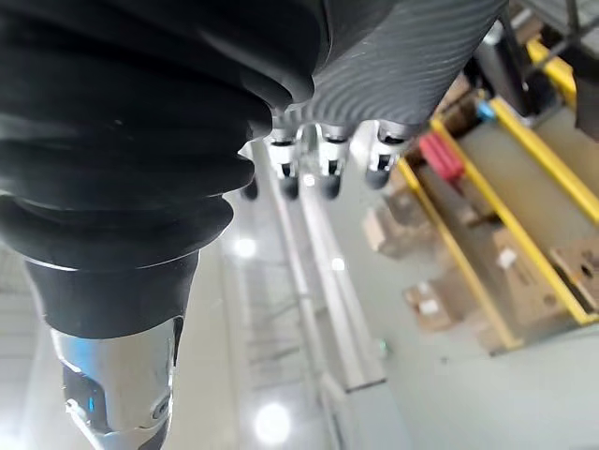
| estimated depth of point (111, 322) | 72 mm |
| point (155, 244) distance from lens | 63 mm |
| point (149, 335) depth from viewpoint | 81 mm |
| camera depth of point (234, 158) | 69 mm |
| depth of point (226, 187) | 68 mm |
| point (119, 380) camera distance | 84 mm |
